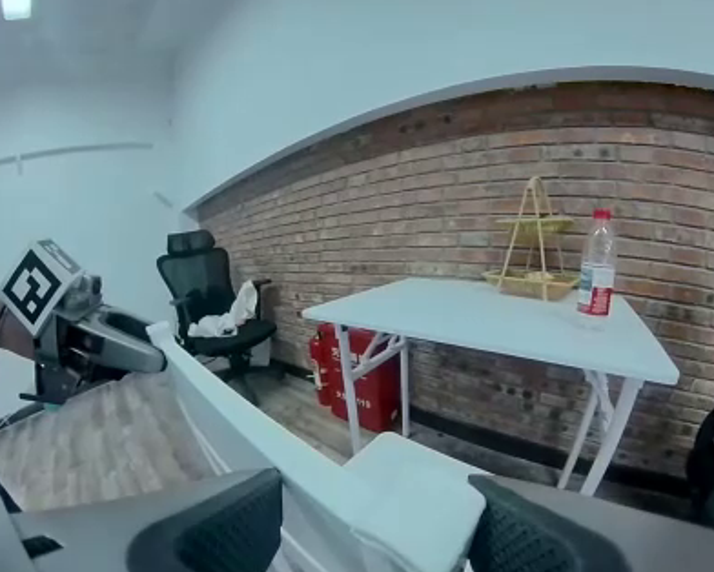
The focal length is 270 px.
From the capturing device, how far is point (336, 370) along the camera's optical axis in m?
1.326

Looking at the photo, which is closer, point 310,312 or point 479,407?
point 310,312

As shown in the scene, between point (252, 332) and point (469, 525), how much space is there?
177.5 centimetres

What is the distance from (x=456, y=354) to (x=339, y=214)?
876 millimetres

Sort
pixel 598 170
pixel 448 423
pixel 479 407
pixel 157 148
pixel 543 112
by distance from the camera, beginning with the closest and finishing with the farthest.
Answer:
pixel 598 170, pixel 543 112, pixel 479 407, pixel 448 423, pixel 157 148

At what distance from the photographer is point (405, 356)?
110.3 centimetres

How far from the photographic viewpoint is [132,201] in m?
2.275

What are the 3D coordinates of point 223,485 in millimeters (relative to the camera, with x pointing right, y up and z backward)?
(-42, -58, -64)

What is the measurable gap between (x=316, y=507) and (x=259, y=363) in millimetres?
2118

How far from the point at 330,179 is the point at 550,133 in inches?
38.84

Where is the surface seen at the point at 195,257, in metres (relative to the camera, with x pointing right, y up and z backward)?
(-1.121, 0.228, -1.818)

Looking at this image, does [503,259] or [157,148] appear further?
[157,148]

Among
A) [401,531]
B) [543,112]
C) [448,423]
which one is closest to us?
[401,531]

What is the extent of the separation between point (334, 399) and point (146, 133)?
309.9 cm

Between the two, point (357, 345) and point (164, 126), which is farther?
point (164, 126)

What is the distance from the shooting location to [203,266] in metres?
1.844

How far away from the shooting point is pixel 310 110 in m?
1.234

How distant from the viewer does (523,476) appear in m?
0.832

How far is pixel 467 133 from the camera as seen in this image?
37.18 inches

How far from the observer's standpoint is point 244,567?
0.175ft

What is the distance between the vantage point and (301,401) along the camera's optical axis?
156.7 centimetres

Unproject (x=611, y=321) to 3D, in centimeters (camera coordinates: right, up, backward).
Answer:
(54.7, -5.1, -46.1)

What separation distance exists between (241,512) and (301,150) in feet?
5.525
